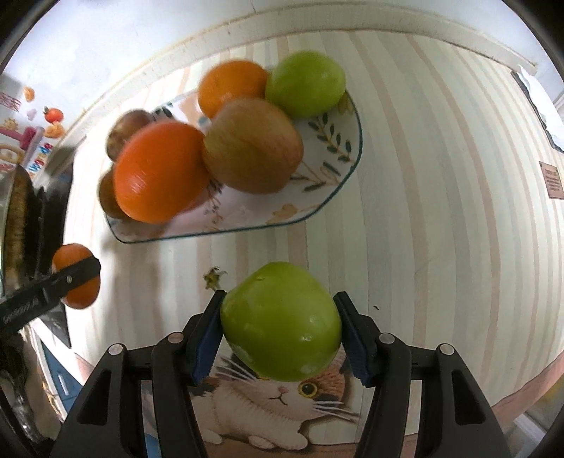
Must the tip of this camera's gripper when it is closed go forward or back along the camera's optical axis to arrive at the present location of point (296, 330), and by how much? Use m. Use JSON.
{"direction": "back", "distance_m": 0.050}

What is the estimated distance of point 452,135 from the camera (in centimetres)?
14.0

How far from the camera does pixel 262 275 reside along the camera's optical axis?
9.7 cm

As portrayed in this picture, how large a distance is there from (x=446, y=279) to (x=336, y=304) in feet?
0.356

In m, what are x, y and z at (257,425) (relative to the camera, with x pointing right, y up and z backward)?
(-0.022, -0.179, -0.151)

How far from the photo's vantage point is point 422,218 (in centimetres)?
14.3

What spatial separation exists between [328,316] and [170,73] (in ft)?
1.259

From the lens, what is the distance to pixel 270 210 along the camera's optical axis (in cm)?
15.4

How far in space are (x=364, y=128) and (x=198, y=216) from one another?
16.1 centimetres

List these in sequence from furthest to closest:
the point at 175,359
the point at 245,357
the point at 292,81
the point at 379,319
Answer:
the point at 379,319 → the point at 292,81 → the point at 245,357 → the point at 175,359

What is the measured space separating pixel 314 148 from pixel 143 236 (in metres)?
0.169

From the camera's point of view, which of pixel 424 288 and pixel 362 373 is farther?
pixel 424 288

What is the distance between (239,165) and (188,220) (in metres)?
0.082

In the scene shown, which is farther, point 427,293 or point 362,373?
point 427,293

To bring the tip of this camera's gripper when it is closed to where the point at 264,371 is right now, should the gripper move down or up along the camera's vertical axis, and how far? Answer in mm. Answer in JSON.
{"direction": "down", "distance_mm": 22}

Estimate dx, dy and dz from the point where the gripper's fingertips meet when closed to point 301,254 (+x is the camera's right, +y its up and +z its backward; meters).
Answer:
(0.015, 0.025, -0.033)

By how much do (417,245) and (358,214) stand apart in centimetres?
5.4

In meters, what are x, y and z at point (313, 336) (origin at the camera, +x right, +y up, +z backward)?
(0.013, -0.039, -0.080)

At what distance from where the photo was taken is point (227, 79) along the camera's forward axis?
0.436 feet

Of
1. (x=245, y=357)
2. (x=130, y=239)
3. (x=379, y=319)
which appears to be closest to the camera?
(x=245, y=357)

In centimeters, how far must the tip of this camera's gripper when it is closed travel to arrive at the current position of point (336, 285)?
4.7

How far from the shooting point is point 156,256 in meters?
0.195

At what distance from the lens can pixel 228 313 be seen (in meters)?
0.089

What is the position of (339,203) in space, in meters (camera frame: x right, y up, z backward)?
(0.045, 0.027, -0.160)

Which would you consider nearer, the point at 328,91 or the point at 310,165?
the point at 328,91

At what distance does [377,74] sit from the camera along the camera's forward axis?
0.536 ft

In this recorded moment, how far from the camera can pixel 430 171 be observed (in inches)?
5.67
